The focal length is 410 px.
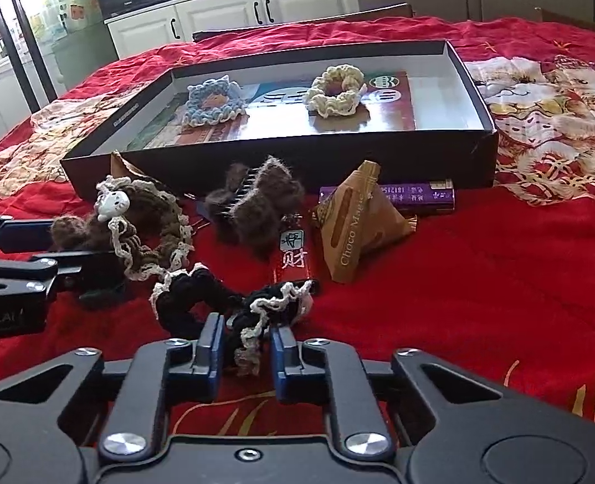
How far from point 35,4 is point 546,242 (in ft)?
7.616

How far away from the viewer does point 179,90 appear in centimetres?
45.1

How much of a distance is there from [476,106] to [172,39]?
201.0cm

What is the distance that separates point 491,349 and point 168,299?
13.3 centimetres

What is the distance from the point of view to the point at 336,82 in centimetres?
36.2

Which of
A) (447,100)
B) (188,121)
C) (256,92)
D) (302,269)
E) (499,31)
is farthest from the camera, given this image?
(499,31)

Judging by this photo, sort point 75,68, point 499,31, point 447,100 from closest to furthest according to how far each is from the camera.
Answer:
1. point 447,100
2. point 499,31
3. point 75,68

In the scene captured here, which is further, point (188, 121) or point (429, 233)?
point (188, 121)

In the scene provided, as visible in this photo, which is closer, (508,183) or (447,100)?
(508,183)

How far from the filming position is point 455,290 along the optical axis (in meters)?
0.186

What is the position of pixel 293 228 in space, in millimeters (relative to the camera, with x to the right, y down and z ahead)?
(-2, -8, 225)

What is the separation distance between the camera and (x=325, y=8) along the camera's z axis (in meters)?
1.631

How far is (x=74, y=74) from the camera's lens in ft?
6.019

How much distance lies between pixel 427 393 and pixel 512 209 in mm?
183

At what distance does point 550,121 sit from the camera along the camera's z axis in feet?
0.941

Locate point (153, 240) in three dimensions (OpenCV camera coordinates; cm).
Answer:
(-8.9, 0.0, 24.6)

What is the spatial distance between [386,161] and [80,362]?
0.665 feet

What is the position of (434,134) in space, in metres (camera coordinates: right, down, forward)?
(0.079, -0.060, 0.220)

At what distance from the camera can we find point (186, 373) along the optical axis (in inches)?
3.41

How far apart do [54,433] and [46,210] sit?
0.325m

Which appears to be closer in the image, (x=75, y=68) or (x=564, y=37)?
(x=564, y=37)

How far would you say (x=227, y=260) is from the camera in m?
0.228

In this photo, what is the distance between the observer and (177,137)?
0.361 metres
